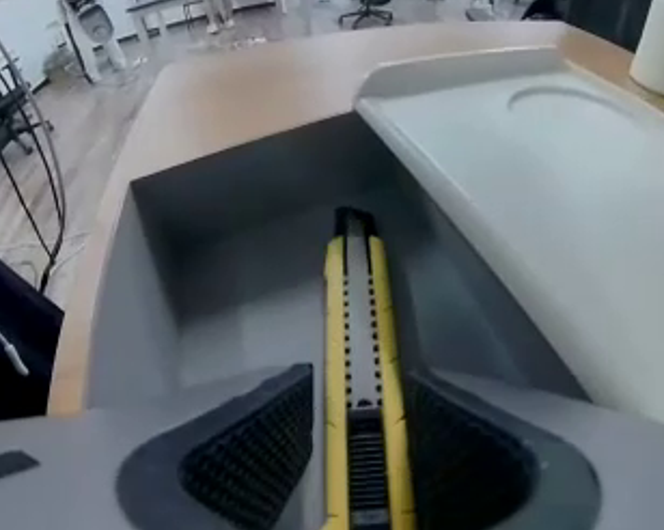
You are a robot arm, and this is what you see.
how far is it the box floor at (216,246) to the spot at (121,110)
=> 298.6 cm.
I need to know: is the spot at (121,110) over 120 cm from the camera?
=> Yes.
how far away is the box floor at (216,246) from the camera in this shot
=> 18.3 cm.
Report the depth value at the spot at (615,253).
=> 7.5 cm.
What's the camera's distance to the spot at (587,307)?
=> 6.8 cm.
The spot at (255,63) from the spot at (565,39), distance?
=> 53.7 cm.
Can you tell how far the spot at (516,194) is from the camera?
=> 9.1 cm.
which one is more distant the spot at (596,205) or the spot at (255,63)
=> The spot at (255,63).
